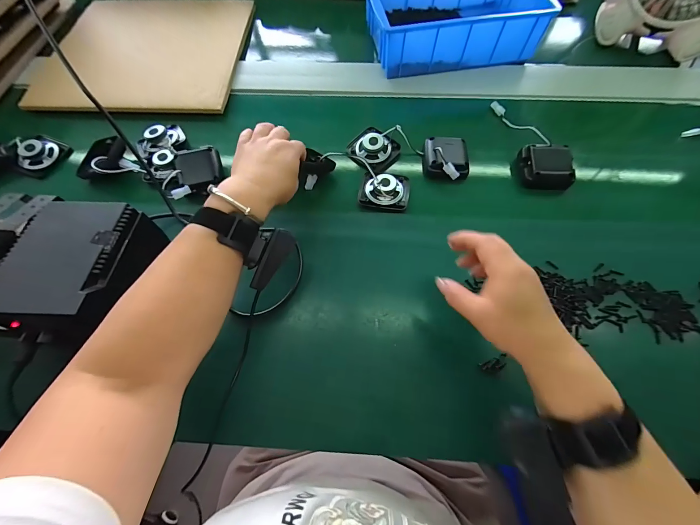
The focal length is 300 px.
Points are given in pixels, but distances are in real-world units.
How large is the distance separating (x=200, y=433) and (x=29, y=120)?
667 mm

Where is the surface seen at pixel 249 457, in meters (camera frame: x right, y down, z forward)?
(-0.158, 0.308, 0.480)

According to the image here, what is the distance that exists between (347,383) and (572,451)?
0.821 feet

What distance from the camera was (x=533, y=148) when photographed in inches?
17.71

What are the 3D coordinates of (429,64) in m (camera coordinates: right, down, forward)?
(0.143, -0.355, 0.545)

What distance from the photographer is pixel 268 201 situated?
31.7cm

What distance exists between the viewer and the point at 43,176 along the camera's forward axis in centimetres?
49.2

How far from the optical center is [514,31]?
0.513 m

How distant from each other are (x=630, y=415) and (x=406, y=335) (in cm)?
23.5

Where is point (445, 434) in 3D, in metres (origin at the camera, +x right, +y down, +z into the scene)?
(0.116, 0.209, 0.369)

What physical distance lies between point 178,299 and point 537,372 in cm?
30.1

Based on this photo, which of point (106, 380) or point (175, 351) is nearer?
point (106, 380)

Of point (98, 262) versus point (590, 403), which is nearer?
point (590, 403)

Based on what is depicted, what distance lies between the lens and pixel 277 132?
377 millimetres

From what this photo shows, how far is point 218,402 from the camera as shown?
328mm

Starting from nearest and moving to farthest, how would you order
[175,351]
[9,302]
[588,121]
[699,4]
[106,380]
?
[106,380]
[175,351]
[9,302]
[699,4]
[588,121]

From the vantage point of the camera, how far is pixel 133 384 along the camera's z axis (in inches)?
8.88

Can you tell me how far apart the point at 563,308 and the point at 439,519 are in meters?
0.308

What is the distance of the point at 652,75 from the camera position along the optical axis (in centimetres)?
57.8

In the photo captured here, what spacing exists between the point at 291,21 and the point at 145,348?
0.842 meters

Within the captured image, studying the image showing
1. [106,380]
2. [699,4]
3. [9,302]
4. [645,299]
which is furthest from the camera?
[699,4]

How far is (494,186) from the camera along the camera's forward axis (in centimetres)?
48.4

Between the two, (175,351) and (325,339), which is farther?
(325,339)
